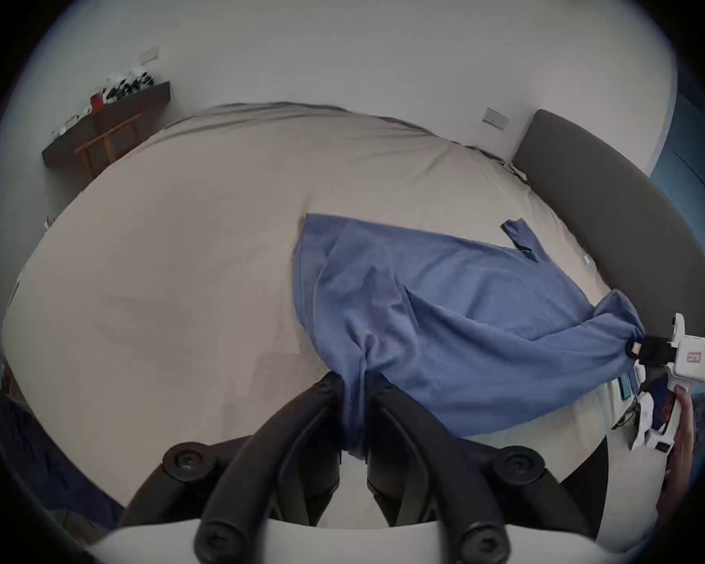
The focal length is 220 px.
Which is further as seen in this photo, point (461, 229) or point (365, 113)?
point (365, 113)

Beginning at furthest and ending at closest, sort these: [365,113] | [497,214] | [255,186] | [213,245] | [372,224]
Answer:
[365,113] > [497,214] > [255,186] > [372,224] > [213,245]

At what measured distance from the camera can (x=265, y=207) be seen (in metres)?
0.33

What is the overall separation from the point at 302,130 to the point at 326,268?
2.082 ft

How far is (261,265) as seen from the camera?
0.858ft

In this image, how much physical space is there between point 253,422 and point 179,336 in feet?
0.39

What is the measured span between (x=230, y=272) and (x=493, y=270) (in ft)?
1.24

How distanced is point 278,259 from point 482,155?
1374mm

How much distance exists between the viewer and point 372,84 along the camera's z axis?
2.840ft

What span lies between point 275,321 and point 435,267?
8.29 inches

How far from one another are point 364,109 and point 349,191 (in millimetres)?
973

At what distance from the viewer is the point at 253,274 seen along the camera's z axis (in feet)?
0.82

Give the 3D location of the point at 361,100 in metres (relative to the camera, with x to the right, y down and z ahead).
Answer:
(0.048, -0.989, 0.943)

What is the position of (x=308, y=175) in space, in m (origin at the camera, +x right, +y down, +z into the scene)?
(-0.092, -0.219, 0.420)

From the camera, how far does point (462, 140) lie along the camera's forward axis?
3.555 ft

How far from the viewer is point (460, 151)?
91.2cm

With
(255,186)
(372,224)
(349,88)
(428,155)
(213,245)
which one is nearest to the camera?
(213,245)

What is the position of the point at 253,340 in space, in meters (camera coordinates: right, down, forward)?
(-0.099, 0.058, 0.204)

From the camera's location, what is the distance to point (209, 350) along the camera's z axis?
0.18 metres

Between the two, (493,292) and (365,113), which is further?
(365,113)

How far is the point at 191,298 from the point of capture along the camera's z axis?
21.2 centimetres

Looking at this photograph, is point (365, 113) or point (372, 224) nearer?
point (372, 224)

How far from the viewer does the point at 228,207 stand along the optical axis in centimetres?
31.9
